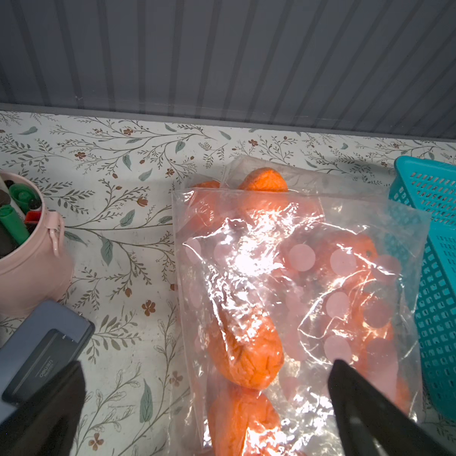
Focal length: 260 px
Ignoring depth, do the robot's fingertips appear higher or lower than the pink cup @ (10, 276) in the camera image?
lower
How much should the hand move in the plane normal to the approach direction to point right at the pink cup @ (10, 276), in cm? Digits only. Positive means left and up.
(16.3, -4.2)
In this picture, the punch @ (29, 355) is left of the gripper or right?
left
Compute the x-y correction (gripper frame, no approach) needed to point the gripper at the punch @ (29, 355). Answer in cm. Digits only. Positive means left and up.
(15.8, -11.1)
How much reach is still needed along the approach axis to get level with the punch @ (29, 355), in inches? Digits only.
3.7
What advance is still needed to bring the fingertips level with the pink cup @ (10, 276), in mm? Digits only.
110
